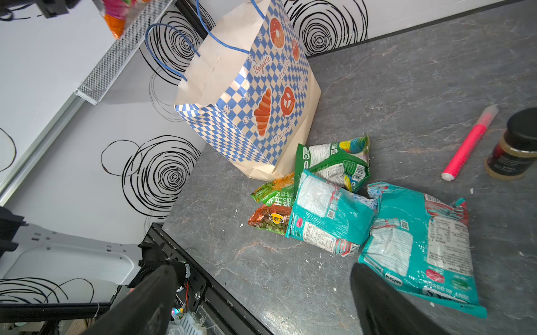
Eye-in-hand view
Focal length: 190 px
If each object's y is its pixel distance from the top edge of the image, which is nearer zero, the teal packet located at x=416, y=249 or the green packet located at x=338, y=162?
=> the green packet
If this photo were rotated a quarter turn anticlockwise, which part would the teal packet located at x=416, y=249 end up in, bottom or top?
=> top
